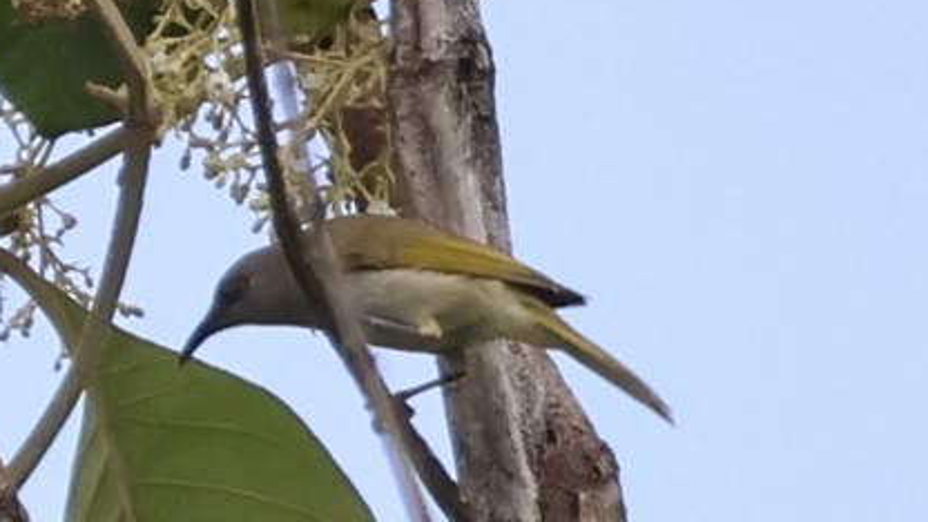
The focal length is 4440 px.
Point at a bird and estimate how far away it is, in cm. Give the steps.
Location: (416, 297)
Edge pixels: (226, 273), (668, 407)
Size in pixels = sqrt((668 - 226)**2 + (407 - 273)**2) = 462 px
True size ~ 12.4 cm
Distance = focal length * true size / size in pixels = 4440 * 12.4 / 462 = 119.2 cm
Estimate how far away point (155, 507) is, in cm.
130.5
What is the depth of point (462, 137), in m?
1.127
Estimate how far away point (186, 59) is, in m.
1.179
